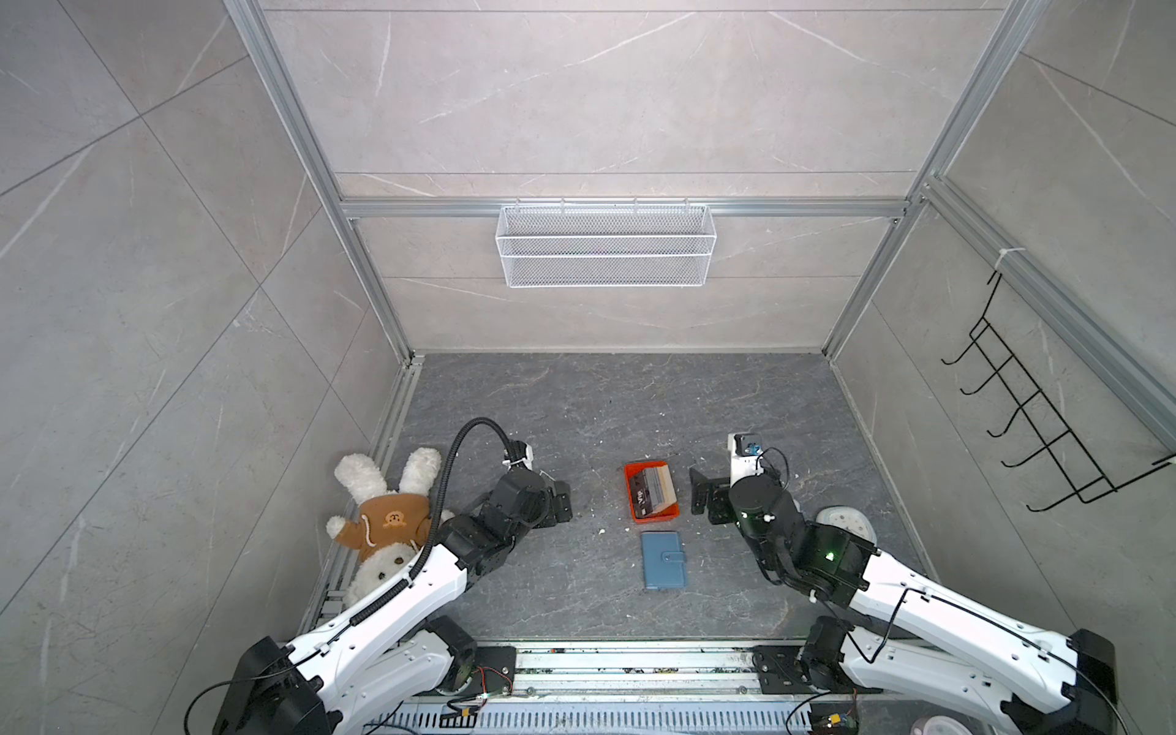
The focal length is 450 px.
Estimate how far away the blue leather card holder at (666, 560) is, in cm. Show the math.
Physical span ~ 8.7 cm
Edge pixels: (643, 560), (688, 560)
Span in the image = 688 - 643 = 45 px
Distance from the camera = focal length * physical span / span in the image = 450 * 8.7 / 45 = 87.0 cm
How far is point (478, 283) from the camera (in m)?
1.096
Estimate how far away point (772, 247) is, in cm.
103.1
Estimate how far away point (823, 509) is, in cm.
93.0
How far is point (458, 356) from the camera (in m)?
1.227
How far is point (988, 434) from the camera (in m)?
0.725
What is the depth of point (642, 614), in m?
0.811
